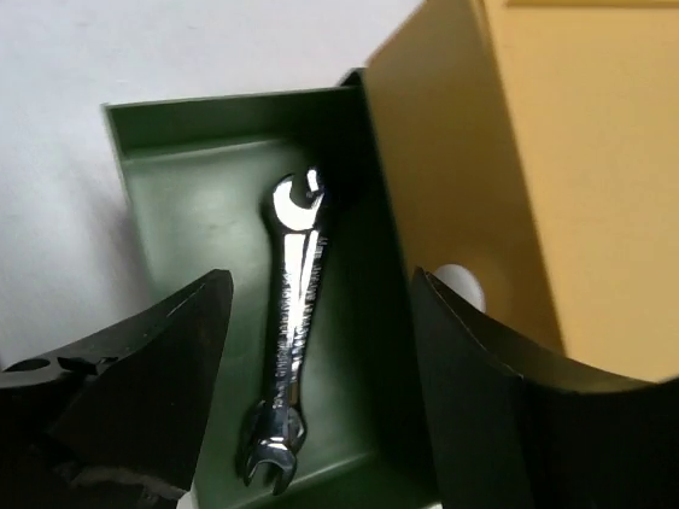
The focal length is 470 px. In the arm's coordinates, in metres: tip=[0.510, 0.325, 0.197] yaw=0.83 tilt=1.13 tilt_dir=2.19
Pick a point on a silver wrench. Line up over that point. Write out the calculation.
Silver wrench: at (290, 331)
Spot straight below the gripper: (223, 301)
Gap right in the picture ~ 0.018 m
Gap up in the picture ~ -0.017 m
Picture right, in the arm's axes = (cos(yaw), sin(yaw)) = (cos(0.83), sin(0.83)) = (0.675, 0.738)
Picture up, in the arm's axes = (-sin(yaw), cos(yaw)) = (-0.738, 0.675)
Move = gap right * picture right + gap up * picture up = 0.018 * (0.675, 0.738) + (-0.017) * (-0.738, 0.675) = (0.025, 0.002) m
Target = tip + move = (0.510, 0.325) + (0.025, 0.002) = (0.535, 0.327) m
Length of the move = sqrt(0.025**2 + 0.002**2) = 0.025 m
Lined up already (within 0.02 m)? 0.025 >= 0.02, so no
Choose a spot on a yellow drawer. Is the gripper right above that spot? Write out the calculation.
Yellow drawer: at (581, 150)
Spot straight below the gripper: (223, 301)
Gap right in the picture ~ 0.059 m
Gap up in the picture ~ 0.036 m
Picture right, in the arm's axes = (cos(yaw), sin(yaw)) = (cos(0.83), sin(0.83)) = (0.675, 0.738)
Picture up, in the arm's axes = (-sin(yaw), cos(yaw)) = (-0.738, 0.675)
Move = gap right * picture right + gap up * picture up = 0.059 * (0.675, 0.738) + 0.036 * (-0.738, 0.675) = (0.013, 0.068) m
Target = tip + move = (0.510, 0.325) + (0.013, 0.068) = (0.523, 0.393) m
Length of the move = sqrt(0.013**2 + 0.068**2) = 0.069 m
Lined up (within 0.02 m)? 0.069 >= 0.02, so no
